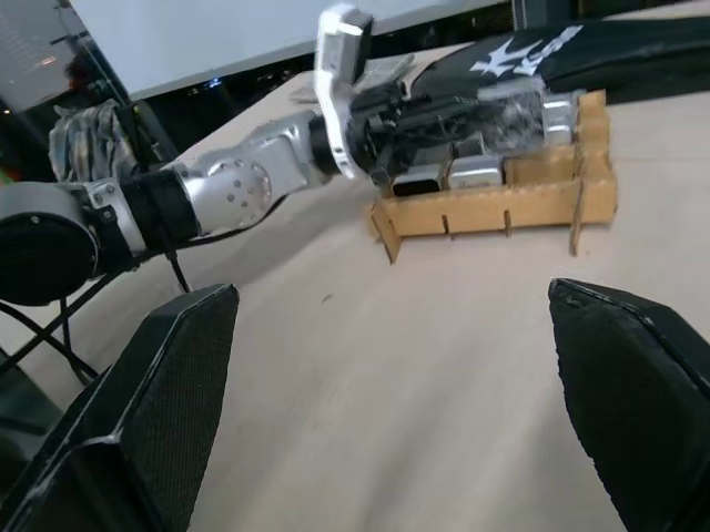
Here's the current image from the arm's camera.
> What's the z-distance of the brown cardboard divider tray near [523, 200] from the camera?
~30.8 cm
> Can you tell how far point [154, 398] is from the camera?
~6.3 cm
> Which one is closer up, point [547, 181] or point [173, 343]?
point [173, 343]
